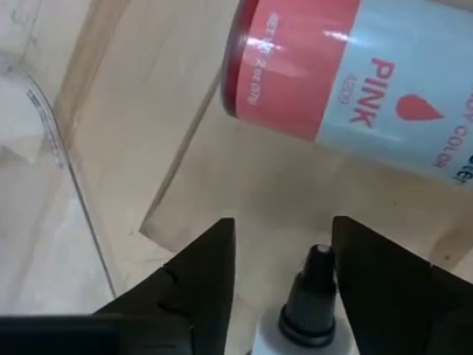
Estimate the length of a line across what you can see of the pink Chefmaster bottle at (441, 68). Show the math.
True size ≈ 3.3 cm
Endpoints: (416, 171), (457, 8)
Apparent size = √((457 - 416)² + (171 - 8)²) = 168 px
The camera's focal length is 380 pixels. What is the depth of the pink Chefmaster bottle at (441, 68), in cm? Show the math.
Distance from the camera = focal length · true size / apparent size = 380 · 3.3 / 168 = 7.5 cm
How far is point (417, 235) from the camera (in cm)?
11.1
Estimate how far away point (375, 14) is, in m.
0.071
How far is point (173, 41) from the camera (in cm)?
11.1
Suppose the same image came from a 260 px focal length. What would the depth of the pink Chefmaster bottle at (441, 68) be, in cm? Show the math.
Distance from the camera = focal length · true size / apparent size = 260 · 3.3 / 168 = 5.1 cm
